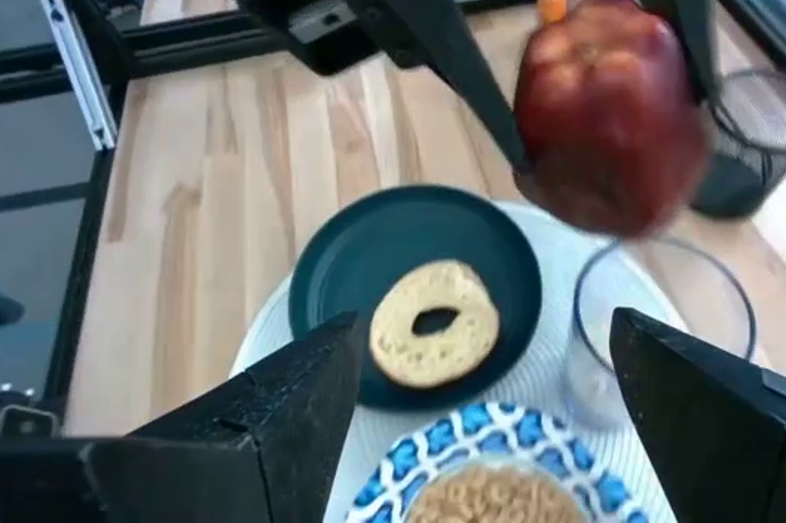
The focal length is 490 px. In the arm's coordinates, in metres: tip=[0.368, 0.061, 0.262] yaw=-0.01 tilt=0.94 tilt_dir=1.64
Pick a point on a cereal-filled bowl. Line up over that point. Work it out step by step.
Cereal-filled bowl: pixel (495, 464)
Going straight down, the gripper lands at: (515, 494)
Gap right in the image: about -0.013 m
Gap up in the image: about 0.019 m
Image right, in the arm's axes = (cos(yaw), sin(yaw)) = (cos(-0.01), sin(-0.01)) = (1.000, -0.010)
Image up, in the arm's axes = (-sin(yaw), cos(yaw)) = (0.010, 1.000)
Move = gap right * image right + gap up * image up = -0.013 * (1.000, -0.010) + 0.019 * (0.010, 1.000) = (-0.013, 0.019) m
New position = tip + move = (0.368, 0.061) + (-0.013, 0.019) = (0.355, 0.080) m
Distance to move = sqrt((-0.013)^2 + 0.019^2) = 0.023 m
Lined up before moving (within 0.02 m)? 0.023 >= 0.02, so no
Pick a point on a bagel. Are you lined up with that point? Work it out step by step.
Bagel: pixel (422, 360)
Going straight down, the gripper lands at: (515, 494)
Gap right in the image: about -0.062 m
Gap up in the image: about 0.086 m
Image right, in the arm's axes = (cos(yaw), sin(yaw)) = (cos(-0.01), sin(-0.01)) = (1.000, -0.010)
Image up, in the arm's axes = (-sin(yaw), cos(yaw)) = (0.010, 1.000)
Move = gap right * image right + gap up * image up = -0.062 * (1.000, -0.010) + 0.086 * (0.010, 1.000) = (-0.061, 0.087) m
New position = tip + move = (0.368, 0.061) + (-0.061, 0.087) = (0.307, 0.148) m
Distance to move = sqrt((-0.061)^2 + 0.087^2) = 0.106 m
Lined up (within 0.02 m)? 0.106 >= 0.02, so no
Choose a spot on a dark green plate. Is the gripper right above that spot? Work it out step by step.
Dark green plate: pixel (416, 225)
Going straight down, the gripper lands at: (515, 494)
Gap right in the image: about -0.073 m
Gap up in the image: about 0.211 m
Image right, in the arm's axes = (cos(yaw), sin(yaw)) = (cos(-0.01), sin(-0.01)) = (1.000, -0.010)
Image up, in the arm's axes = (-sin(yaw), cos(yaw)) = (0.010, 1.000)
Move = gap right * image right + gap up * image up = -0.073 * (1.000, -0.010) + 0.211 * (0.010, 1.000) = (-0.071, 0.212) m
New position = tip + move = (0.368, 0.061) + (-0.071, 0.212) = (0.297, 0.273) m
Distance to move = sqrt((-0.071)^2 + 0.212^2) = 0.224 m
Lined up (within 0.02 m)? 0.224 >= 0.02, so no
